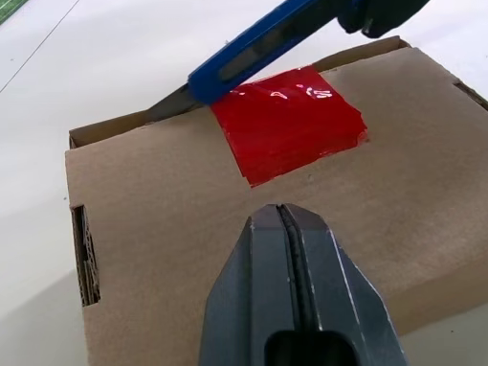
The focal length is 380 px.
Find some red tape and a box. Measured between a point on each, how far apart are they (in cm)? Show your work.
Red tape: pixel (283, 121), depth: about 12.6 cm
Box: pixel (442, 206), depth: about 11.1 cm
Gap in the image plane: about 5.4 cm
Depth gap = 12.6 - 11.1 = 1.5 cm
Straight-line distance = sqrt(gap in the image plane^2 + depth gap^2) = sqrt(5.4^2 + 1.5^2) = 5.6 cm
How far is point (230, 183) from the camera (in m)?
0.12
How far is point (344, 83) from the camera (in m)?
0.14
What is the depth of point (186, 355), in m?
0.09
